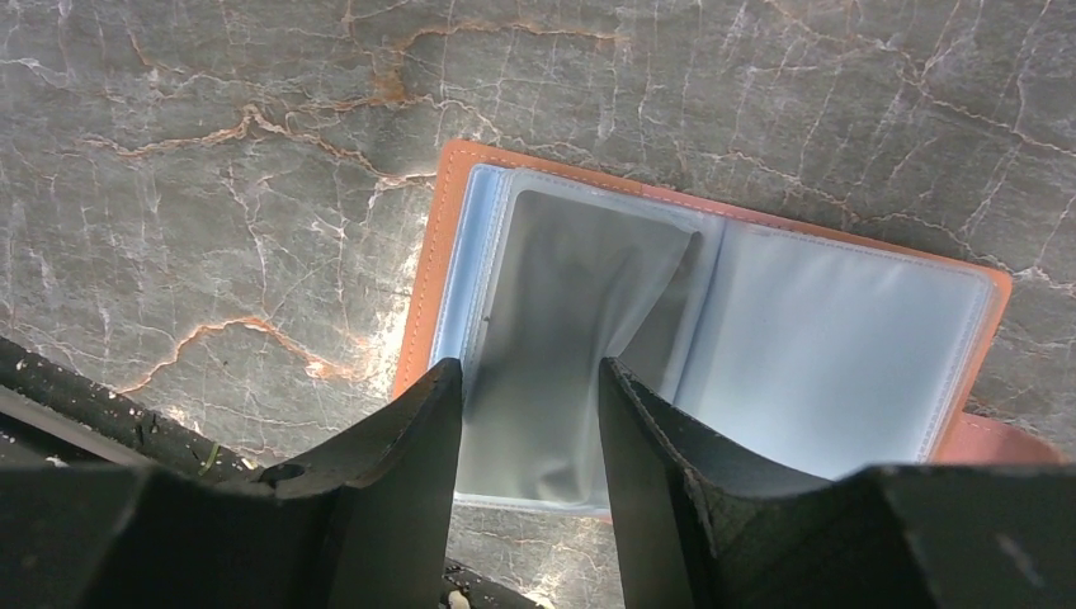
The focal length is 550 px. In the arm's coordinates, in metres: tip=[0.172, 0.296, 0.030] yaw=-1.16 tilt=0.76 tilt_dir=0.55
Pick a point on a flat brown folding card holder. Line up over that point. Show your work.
Flat brown folding card holder: pixel (838, 343)
Spot straight below the gripper: (537, 357)
Error right in the image ~ 0.085 m
Error up in the image ~ 0.004 m
Image right, in the arm's axes = (cos(yaw), sin(yaw)) = (cos(-1.16), sin(-1.16)) = (0.399, -0.917)
Image up, in the arm's axes = (-sin(yaw), cos(yaw)) = (0.917, 0.399)
Move = error right * image right + error up * image up = 0.085 * (0.399, -0.917) + 0.004 * (0.917, 0.399) = (0.038, -0.076) m
Target = tip + move = (0.172, 0.296) + (0.038, -0.076) = (0.210, 0.220) m
Length of the move = sqrt(0.038**2 + (-0.076)**2) = 0.085 m
Lined up already (within 0.02 m)? 0.085 >= 0.02, so no
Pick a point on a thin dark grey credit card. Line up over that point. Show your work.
Thin dark grey credit card: pixel (571, 279)
Spot straight below the gripper: (537, 357)
Error right in the image ~ 0.010 m
Error up in the image ~ 0.023 m
Image right, in the arm's axes = (cos(yaw), sin(yaw)) = (cos(-1.16), sin(-1.16)) = (0.399, -0.917)
Image up, in the arm's axes = (-sin(yaw), cos(yaw)) = (0.917, 0.399)
Move = error right * image right + error up * image up = 0.010 * (0.399, -0.917) + 0.023 * (0.917, 0.399) = (0.025, 0.000) m
Target = tip + move = (0.172, 0.296) + (0.025, 0.000) = (0.197, 0.296) m
Length of the move = sqrt(0.025**2 + 0.000**2) = 0.025 m
Lined up already (within 0.02 m)? 0.025 >= 0.02, so no
